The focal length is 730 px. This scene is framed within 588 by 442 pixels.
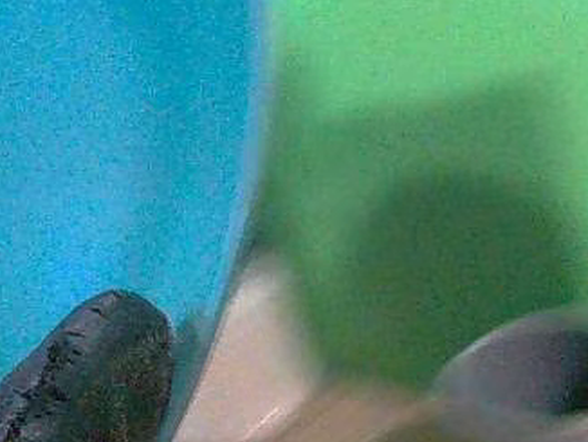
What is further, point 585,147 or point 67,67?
point 585,147

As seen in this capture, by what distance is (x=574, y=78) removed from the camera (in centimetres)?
30.4

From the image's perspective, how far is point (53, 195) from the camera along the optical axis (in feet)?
0.48

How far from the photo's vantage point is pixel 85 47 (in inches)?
5.95

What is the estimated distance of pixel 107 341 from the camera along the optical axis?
0.283 feet

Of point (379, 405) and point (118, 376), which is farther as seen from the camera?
point (379, 405)

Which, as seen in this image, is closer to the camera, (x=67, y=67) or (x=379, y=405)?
(x=67, y=67)

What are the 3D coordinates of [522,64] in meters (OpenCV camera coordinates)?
(0.100, -0.069, 0.317)

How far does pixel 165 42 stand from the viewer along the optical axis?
13.6cm

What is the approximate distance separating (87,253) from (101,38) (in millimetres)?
43

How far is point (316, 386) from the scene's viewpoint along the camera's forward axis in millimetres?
471

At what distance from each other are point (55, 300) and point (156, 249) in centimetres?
2.7

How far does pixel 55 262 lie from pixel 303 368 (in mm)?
334

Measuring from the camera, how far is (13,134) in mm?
158

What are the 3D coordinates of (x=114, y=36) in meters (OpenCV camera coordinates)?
(-0.034, -0.035, 0.147)

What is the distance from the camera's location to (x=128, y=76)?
5.62 inches

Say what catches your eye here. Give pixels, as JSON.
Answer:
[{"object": "pale cup", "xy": [549, 421]}]

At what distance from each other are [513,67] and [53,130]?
0.23 meters
